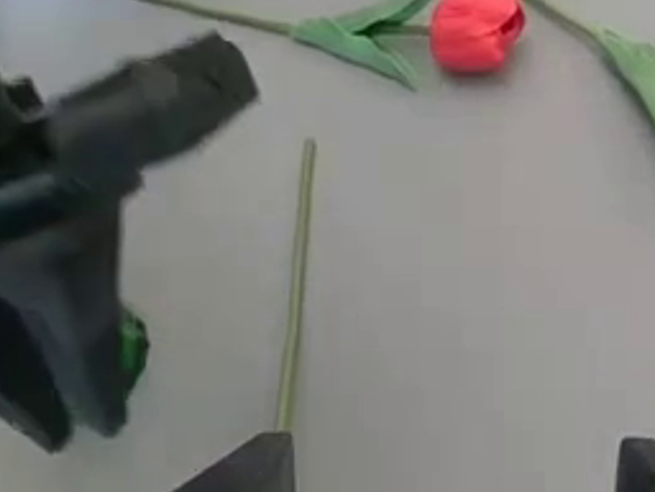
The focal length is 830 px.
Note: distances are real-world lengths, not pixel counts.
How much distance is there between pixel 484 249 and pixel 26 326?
182 millimetres

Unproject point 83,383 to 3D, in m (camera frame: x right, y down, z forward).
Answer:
(-0.075, 0.043, 0.259)

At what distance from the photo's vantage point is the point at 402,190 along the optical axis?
1.262 ft

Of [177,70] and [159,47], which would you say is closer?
[177,70]

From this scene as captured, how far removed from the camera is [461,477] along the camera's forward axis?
0.30 m

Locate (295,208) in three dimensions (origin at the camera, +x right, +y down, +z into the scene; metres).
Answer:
(-0.015, -0.017, 0.414)

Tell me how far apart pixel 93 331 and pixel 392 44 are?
0.25m

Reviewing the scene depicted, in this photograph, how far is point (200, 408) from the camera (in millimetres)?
378

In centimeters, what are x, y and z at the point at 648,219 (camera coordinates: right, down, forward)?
(12.5, -1.0, 31.4)

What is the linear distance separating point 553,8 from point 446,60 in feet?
0.19

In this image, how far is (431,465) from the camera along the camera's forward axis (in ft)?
1.00

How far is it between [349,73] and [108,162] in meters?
0.26

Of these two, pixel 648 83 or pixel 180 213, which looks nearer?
pixel 648 83

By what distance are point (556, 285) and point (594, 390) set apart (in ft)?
0.16

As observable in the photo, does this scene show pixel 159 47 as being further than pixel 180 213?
Yes

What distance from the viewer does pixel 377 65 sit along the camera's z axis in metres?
0.43

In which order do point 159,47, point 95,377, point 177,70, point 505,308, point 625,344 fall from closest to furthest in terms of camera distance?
1. point 177,70
2. point 95,377
3. point 625,344
4. point 505,308
5. point 159,47

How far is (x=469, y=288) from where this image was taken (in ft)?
1.11

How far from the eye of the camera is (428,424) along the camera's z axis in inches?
12.39

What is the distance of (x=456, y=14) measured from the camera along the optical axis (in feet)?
1.28

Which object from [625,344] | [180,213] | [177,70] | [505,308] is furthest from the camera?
[180,213]

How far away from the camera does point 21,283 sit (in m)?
0.24

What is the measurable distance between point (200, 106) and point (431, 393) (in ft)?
0.54
